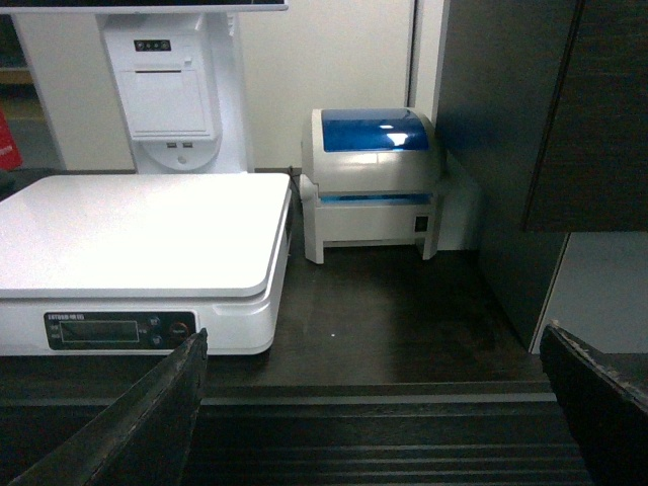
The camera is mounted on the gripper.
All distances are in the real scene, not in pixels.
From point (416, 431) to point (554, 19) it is 35.4 centimetres.
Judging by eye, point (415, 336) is 41.9 centimetres from the camera.
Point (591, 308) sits 36.1 centimetres from the camera.
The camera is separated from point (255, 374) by 37.7 centimetres.
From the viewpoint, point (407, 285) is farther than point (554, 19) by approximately 27.2 centimetres.
